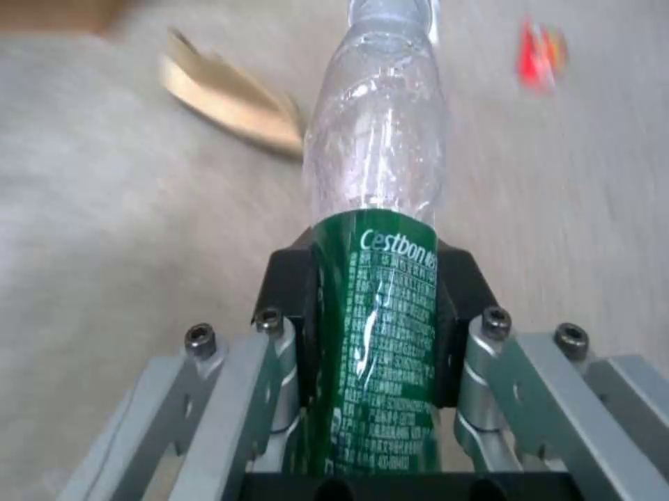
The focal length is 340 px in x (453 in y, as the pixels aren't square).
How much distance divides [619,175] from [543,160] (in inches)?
2.76

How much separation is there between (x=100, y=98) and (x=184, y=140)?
0.18 metres

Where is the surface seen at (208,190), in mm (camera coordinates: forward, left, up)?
(385, 144, 51)

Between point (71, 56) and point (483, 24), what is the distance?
25.80 inches

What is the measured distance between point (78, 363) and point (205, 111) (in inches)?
9.95

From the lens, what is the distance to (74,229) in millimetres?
378

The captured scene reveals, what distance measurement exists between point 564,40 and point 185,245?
1.725 ft

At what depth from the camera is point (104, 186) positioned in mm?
411

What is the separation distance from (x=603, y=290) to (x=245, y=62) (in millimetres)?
490

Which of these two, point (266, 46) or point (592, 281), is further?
point (266, 46)

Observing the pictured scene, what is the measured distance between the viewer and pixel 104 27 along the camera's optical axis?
22.24 inches

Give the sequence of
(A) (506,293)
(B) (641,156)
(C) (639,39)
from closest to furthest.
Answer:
(A) (506,293) < (B) (641,156) < (C) (639,39)

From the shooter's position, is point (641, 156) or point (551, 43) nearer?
point (641, 156)

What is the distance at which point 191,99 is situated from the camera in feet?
1.43

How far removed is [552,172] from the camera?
1.119ft

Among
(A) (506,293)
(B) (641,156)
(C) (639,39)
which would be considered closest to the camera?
(A) (506,293)

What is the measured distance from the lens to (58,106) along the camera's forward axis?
1.625 ft

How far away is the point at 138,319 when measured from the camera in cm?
29.8

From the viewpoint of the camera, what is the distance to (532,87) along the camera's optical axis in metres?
0.41

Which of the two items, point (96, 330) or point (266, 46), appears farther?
point (266, 46)

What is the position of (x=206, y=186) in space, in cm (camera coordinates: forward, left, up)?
(38.9, 14.8, 5.6)

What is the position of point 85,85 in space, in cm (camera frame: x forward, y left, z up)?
(51.4, 38.2, 19.0)

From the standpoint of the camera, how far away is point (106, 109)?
48.5 cm
